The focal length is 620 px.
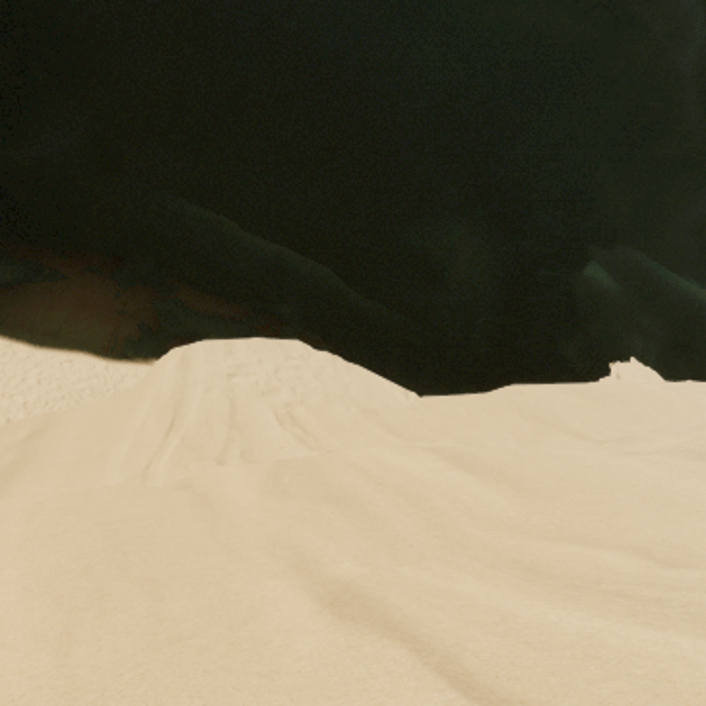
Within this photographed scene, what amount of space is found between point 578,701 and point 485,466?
354 cm

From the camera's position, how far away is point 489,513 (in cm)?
411

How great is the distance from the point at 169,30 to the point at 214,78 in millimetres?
2183

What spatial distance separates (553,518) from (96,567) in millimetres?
2998

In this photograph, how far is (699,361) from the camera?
36.5 m

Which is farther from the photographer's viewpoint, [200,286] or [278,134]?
[200,286]

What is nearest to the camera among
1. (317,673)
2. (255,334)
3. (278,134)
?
(317,673)

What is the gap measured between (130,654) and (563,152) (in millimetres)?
34927

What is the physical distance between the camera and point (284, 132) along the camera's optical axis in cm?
2734

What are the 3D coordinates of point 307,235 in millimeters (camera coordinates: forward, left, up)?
(28472, 1845, 5096)

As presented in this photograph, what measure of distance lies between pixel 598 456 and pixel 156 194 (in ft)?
92.3

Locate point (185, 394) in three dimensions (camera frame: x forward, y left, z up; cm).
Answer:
(1380, 352, -96)

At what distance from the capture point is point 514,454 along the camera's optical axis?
17.0 feet

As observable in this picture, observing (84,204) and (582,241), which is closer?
(84,204)

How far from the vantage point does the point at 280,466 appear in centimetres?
556

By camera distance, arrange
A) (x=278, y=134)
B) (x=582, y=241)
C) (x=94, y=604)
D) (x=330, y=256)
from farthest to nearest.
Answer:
(x=582, y=241) → (x=330, y=256) → (x=278, y=134) → (x=94, y=604)

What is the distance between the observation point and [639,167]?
3601cm

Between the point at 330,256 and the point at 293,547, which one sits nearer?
the point at 293,547

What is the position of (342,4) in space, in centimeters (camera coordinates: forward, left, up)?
(2663, 24, 1404)

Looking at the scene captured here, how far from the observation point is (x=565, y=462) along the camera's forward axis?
190 inches

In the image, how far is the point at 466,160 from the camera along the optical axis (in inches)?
1232

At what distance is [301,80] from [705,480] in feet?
86.8

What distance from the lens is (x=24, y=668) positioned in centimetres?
271
